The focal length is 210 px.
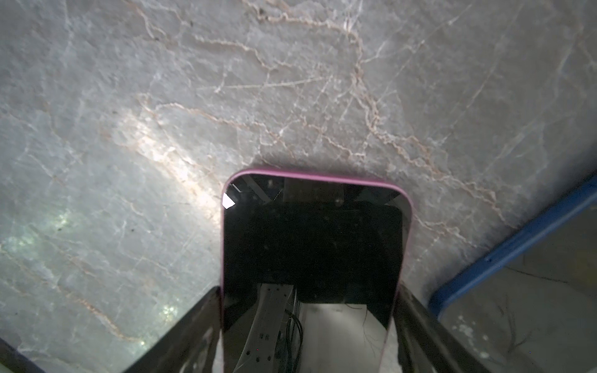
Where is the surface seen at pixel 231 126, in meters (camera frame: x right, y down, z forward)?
(-0.029, -0.019, 0.082)

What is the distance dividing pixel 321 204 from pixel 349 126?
0.098 feet

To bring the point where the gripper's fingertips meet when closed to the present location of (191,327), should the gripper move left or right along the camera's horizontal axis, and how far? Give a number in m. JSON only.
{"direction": "left", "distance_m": 0.039}

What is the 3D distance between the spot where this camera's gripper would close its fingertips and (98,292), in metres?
0.095

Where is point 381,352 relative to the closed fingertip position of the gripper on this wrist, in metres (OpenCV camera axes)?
(0.035, 0.023, 0.001)

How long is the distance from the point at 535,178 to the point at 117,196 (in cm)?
17.2

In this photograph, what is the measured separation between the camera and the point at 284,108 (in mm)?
80

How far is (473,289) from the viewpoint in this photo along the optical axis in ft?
0.288

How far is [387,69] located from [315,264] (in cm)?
7.5

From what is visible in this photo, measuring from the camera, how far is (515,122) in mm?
81

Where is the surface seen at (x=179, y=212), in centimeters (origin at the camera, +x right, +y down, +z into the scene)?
(-5.4, 1.3, 8.9)

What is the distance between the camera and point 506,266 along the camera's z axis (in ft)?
0.280

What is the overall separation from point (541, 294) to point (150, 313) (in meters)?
0.172

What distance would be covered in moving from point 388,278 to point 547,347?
0.259 ft

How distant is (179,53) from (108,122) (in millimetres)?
38

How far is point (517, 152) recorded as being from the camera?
0.273ft

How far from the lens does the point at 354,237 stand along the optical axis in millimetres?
83

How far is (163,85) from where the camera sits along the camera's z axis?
0.258 feet

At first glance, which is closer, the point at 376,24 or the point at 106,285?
the point at 376,24

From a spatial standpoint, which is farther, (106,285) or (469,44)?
(106,285)

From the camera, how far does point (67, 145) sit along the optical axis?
0.083 m

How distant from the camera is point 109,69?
78 mm

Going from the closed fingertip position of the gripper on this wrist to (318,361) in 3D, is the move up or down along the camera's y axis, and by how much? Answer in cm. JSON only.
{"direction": "down", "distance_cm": 2.5}

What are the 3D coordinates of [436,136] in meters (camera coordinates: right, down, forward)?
(0.050, -0.015, 0.082)
